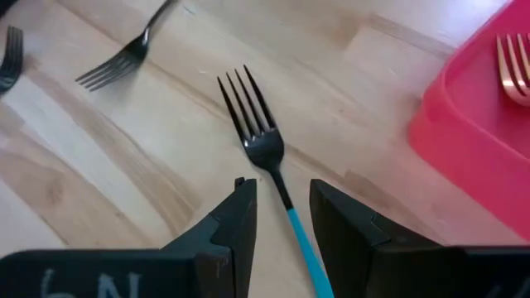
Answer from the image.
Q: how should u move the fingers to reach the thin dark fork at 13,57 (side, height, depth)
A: 0.237 m to the left / 0.047 m up / 0.159 m forward
